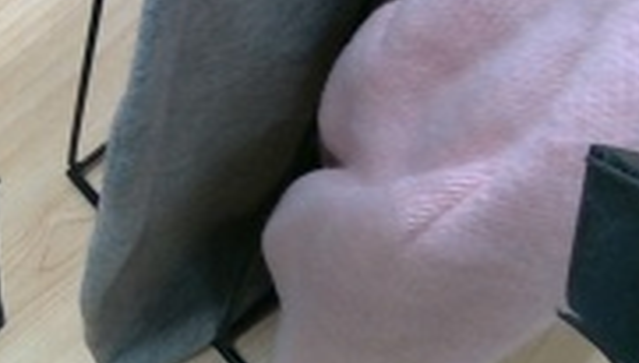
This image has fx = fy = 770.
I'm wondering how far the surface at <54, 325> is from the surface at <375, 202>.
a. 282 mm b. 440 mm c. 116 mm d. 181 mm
d
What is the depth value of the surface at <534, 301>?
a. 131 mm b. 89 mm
a
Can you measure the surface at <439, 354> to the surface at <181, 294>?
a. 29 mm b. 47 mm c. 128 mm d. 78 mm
c
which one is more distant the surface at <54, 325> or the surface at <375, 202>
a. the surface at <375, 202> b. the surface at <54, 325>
b
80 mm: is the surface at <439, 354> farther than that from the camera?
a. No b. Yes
b
